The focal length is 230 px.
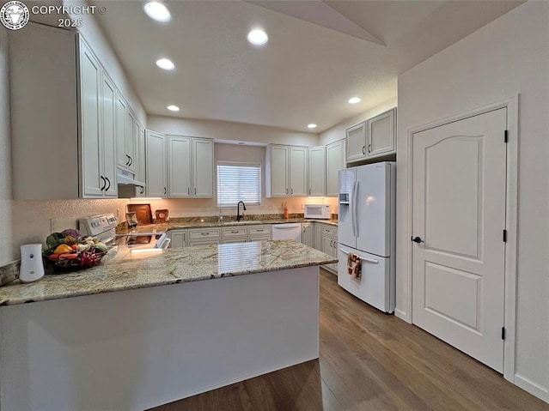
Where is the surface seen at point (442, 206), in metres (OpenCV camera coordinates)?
(1.61, 0.01, 2.20)

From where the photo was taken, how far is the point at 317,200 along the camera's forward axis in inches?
210

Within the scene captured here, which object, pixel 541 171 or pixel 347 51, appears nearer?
pixel 541 171

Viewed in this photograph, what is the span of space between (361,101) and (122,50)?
3025mm

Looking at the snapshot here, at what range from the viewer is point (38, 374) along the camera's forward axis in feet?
4.11

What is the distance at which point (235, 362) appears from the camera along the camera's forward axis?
1707mm

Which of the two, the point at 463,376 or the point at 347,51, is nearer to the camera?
the point at 463,376

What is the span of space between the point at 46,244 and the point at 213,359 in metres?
1.37

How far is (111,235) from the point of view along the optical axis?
2539 millimetres

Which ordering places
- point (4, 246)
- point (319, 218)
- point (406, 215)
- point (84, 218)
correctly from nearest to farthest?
point (4, 246) → point (84, 218) → point (406, 215) → point (319, 218)

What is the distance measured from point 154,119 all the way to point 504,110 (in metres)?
4.55

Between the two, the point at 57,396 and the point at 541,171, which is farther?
the point at 541,171

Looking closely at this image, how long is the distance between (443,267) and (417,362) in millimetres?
882

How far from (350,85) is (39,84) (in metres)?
2.94

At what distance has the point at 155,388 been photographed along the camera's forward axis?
4.95 feet

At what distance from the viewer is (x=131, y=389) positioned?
1.45m

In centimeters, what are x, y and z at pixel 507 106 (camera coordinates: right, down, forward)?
(176, -75, 174)

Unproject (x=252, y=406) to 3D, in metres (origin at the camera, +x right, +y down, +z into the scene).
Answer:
(-0.15, 1.33, 1.52)

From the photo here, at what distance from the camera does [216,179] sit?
4.56 m

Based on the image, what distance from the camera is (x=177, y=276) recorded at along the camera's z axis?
1.35 meters

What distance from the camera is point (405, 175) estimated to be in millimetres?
2577

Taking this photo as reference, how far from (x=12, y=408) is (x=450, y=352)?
10.1 feet

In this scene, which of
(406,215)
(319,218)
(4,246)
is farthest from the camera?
(319,218)
